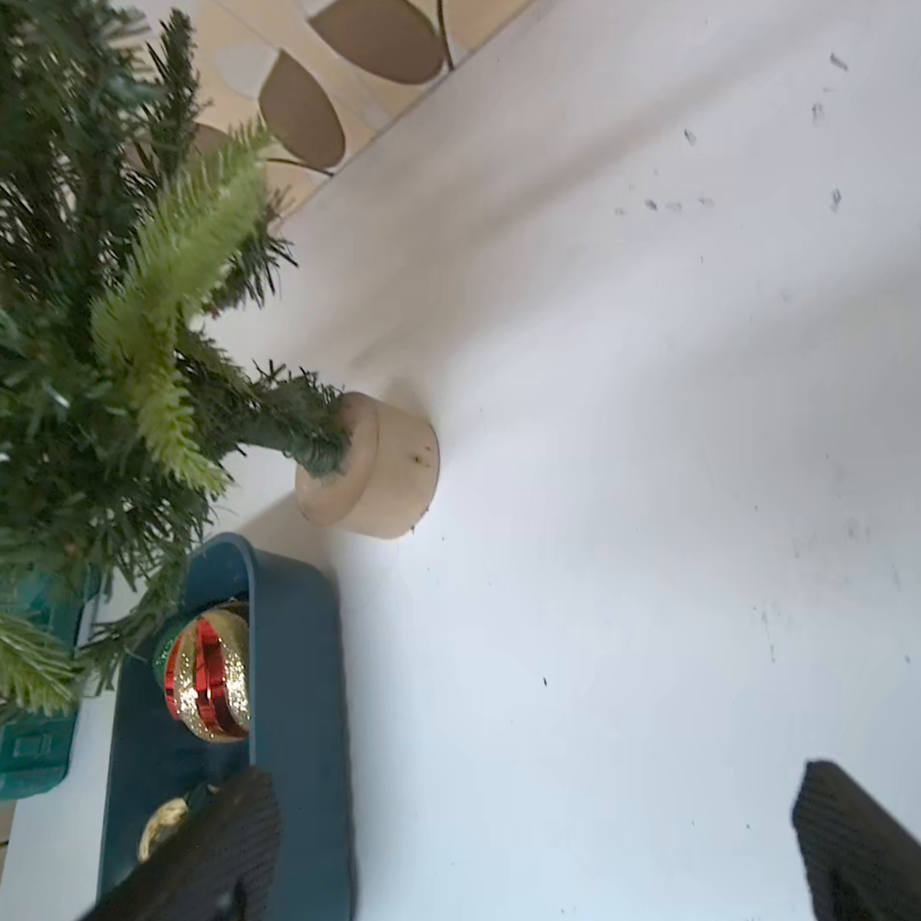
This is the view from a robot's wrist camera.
[request] Depth of the dark blue tray at (x=299, y=738) from the viewer in centimetres? Roughly is fine.
[reply] 32 cm
[request] Please report the left/right offset of the dark blue tray at (x=299, y=738) from the gripper. (Unit: centimetres) Roughly is fine.
[reply] left by 13 cm
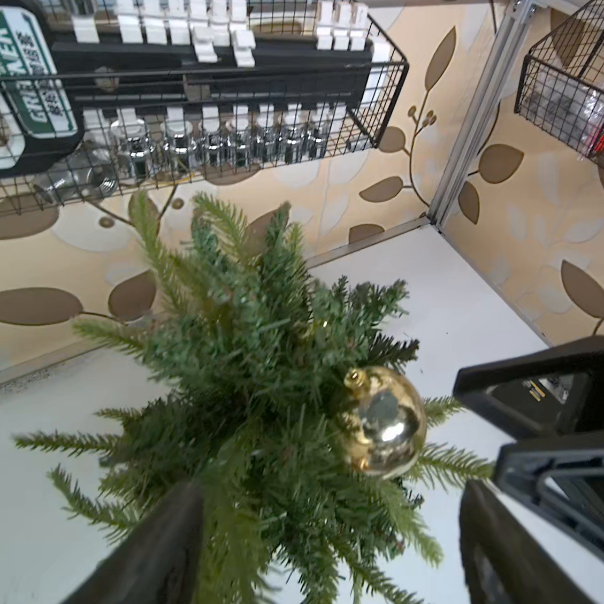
[request] Depth of the small gold ornament from the viewer in centimetres? Roughly is fine.
[reply] 19 cm
[request] Please report the left/right offset of the small gold ornament from the gripper. (Unit: centimetres) Roughly is fine.
[reply] right by 3 cm
